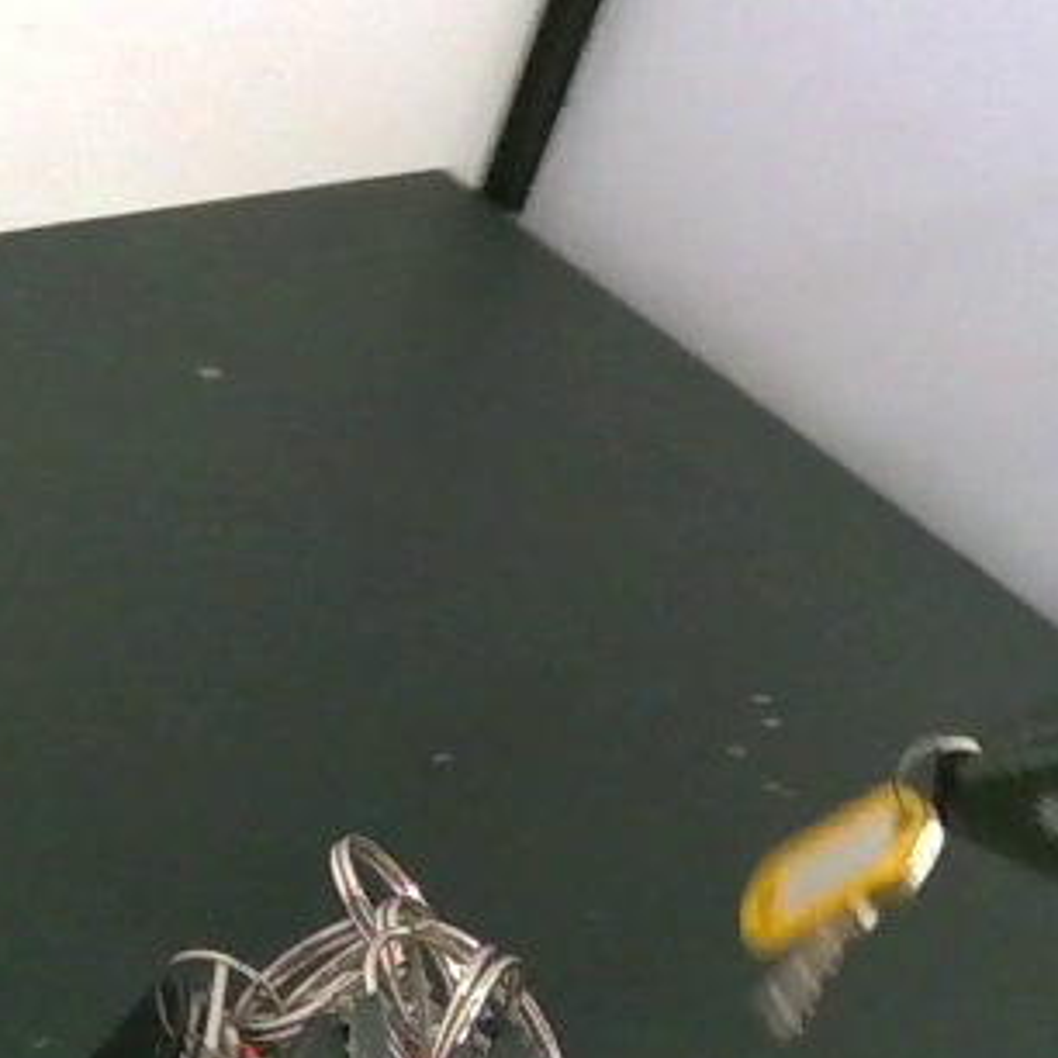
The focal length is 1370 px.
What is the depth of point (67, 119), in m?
0.687
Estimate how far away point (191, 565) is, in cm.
56.0
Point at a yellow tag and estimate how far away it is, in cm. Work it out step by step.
Pixel: (866, 855)
Edge pixels: (746, 929), (935, 815)
Apparent size = √((935 − 746)² + (929 − 815)²) = 221 px
Physical size ≈ 4.4 cm
Distance = focal length × physical size ÷ apparent size = 1370 × 4.4 ÷ 221 = 27.3 cm
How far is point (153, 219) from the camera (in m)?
0.751
